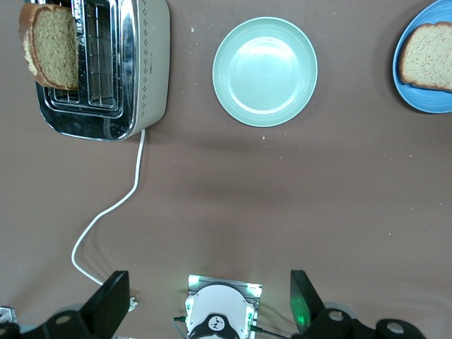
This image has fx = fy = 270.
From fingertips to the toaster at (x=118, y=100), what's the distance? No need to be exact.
Measured from the fingertips, the toaster at (x=118, y=100) is 32 centimetres away.
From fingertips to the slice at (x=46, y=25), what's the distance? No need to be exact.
Measured from the fingertips, the slice at (x=46, y=25) is 38 centimetres away.
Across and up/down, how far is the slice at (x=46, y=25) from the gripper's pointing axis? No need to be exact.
In the tool frame, pointing the fingers straight at the slice at (x=46, y=25) calls for a shift of 22 centimetres to the left and 23 centimetres up.
